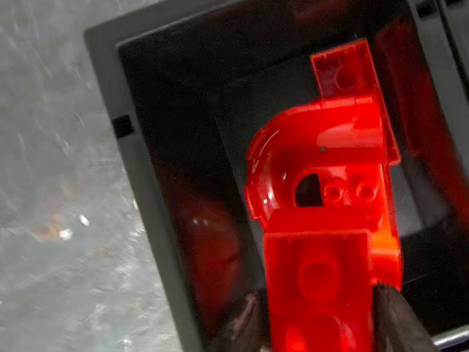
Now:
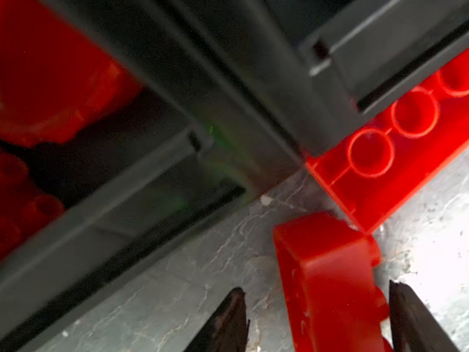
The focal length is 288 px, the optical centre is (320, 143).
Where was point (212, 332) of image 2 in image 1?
on the gripper
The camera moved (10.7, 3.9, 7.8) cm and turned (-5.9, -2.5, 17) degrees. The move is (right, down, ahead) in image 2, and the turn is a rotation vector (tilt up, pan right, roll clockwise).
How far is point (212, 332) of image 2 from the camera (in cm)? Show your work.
Same point in image 1: it moves with the camera, so can't triangulate
Depth ≈ 7.2 cm
